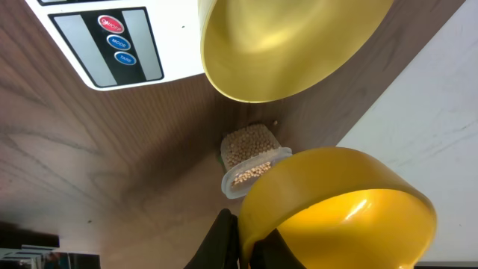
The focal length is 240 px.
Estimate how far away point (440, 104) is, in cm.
41.7
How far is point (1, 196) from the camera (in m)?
0.307
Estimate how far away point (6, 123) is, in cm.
21.3
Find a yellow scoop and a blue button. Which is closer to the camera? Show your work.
Yellow scoop: at (352, 219), depth ≈ 10.6 cm
Blue button: at (123, 57), depth ≈ 18.0 cm
Comparison: 10.6 < 18.0
Closer: yellow scoop
